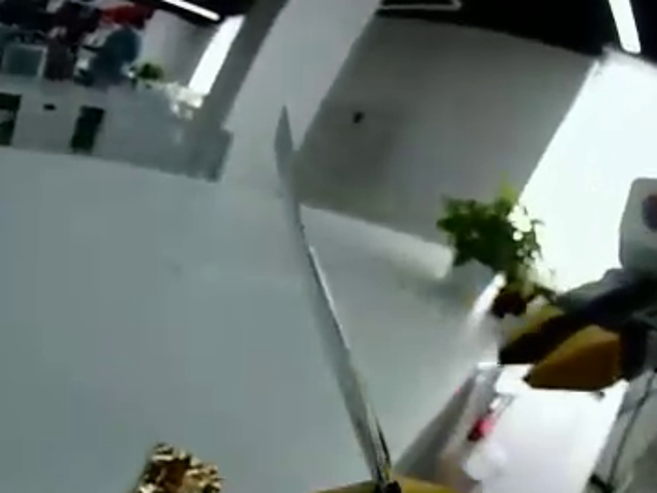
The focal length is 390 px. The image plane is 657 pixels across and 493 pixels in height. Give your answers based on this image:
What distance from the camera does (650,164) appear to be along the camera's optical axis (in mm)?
1752

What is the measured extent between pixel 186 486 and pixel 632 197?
14.50 inches

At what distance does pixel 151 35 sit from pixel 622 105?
199.17 inches

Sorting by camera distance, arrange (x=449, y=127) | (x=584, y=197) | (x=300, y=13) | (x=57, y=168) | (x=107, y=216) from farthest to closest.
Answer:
(x=449, y=127) > (x=300, y=13) > (x=584, y=197) > (x=57, y=168) > (x=107, y=216)

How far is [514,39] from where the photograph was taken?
240.4 cm

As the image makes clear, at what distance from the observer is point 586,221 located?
6.578ft

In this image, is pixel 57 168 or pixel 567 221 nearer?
pixel 57 168

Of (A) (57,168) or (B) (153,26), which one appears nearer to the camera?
(A) (57,168)

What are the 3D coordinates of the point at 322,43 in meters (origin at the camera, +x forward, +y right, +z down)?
(2.560, -0.075, -1.482)

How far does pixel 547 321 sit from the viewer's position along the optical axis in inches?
6.79

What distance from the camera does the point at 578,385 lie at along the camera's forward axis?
140 millimetres

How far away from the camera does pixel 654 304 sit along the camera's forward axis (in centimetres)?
15.5

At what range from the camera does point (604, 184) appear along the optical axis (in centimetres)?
195.1

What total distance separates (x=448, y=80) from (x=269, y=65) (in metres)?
1.322

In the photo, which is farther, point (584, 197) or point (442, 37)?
point (442, 37)

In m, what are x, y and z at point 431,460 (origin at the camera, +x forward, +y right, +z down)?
(0.206, 0.062, 0.130)

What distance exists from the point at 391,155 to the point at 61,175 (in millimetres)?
2573

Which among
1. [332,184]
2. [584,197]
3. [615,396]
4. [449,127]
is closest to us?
[615,396]

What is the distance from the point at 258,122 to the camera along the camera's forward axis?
2.685 meters

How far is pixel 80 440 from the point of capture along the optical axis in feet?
0.750

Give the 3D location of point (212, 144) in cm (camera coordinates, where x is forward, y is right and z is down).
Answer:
(121.3, -37.9, -34.2)

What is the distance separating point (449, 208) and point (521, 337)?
105.5 cm

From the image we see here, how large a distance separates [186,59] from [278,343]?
528.5cm
